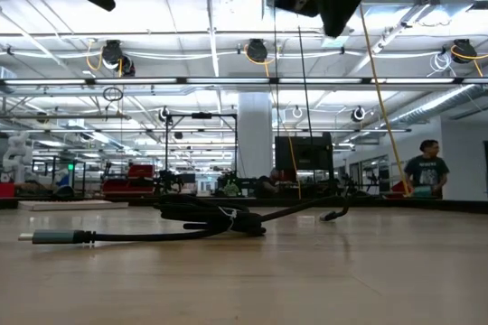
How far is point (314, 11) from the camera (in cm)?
35.7
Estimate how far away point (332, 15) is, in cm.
25.2
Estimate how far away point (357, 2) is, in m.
0.254
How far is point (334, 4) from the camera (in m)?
0.250
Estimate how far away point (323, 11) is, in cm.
26.4
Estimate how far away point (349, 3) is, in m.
0.252
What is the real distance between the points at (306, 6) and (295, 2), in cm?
1.6
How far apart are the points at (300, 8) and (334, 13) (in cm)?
11.3
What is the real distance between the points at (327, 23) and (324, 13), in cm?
1.1
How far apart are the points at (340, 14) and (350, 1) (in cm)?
1.4
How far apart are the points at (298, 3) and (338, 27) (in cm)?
11.5
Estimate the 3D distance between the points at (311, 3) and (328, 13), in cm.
12.0
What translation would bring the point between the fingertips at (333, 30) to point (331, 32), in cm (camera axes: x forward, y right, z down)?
0.1, -0.1, 0.1
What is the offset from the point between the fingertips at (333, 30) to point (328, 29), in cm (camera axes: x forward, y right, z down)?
0.0, -0.4, -0.1
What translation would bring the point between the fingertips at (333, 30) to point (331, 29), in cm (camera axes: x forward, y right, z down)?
-0.3, -0.3, 0.1
